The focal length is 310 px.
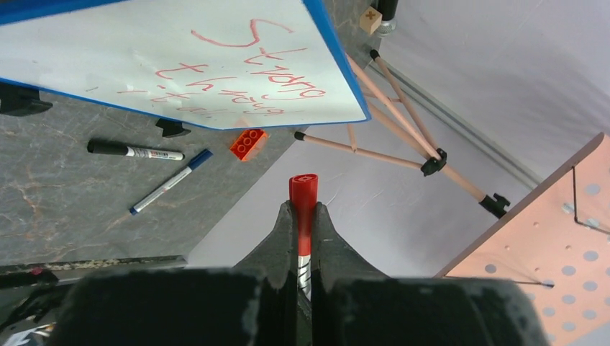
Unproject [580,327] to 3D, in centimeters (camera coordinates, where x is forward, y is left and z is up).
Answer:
(58.2, -50.8, -28.8)

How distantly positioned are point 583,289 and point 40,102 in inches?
31.41

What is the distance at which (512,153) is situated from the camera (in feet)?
2.431

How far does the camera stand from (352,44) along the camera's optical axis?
0.639m

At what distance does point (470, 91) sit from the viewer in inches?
27.06

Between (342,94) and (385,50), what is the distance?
61.1 centimetres

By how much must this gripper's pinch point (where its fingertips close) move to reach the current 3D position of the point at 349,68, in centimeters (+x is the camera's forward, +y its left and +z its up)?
(4.0, -2.6, 8.3)

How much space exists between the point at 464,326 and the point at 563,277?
0.706 m

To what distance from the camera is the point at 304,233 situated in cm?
10.6

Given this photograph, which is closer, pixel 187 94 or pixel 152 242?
pixel 187 94

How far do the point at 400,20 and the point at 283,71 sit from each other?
59.9 cm

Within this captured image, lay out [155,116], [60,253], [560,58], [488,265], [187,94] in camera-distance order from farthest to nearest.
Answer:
1. [488,265]
2. [560,58]
3. [60,253]
4. [155,116]
5. [187,94]

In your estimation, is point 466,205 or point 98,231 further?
point 466,205

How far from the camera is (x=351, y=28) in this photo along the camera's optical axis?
58.5cm

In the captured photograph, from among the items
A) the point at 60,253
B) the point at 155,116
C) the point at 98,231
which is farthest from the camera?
the point at 98,231

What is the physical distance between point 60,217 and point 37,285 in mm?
123

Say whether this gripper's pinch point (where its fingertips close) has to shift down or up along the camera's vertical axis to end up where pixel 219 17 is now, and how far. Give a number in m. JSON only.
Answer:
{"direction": "up", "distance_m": 0.080}

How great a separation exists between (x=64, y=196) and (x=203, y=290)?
38.1 centimetres

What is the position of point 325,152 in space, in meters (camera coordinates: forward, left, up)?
(0.795, -0.039, 0.056)

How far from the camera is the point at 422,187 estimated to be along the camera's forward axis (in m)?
0.762

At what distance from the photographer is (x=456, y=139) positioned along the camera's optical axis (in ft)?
2.583

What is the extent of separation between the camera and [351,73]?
197 millimetres

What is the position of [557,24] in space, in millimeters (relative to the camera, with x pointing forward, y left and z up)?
(454, -364, 220)

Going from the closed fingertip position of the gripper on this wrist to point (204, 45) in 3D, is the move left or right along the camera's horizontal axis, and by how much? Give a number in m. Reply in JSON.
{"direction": "left", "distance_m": 0.049}

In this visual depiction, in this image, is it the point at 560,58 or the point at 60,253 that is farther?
the point at 560,58

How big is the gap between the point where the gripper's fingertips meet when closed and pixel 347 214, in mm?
626

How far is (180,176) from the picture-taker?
1.499ft
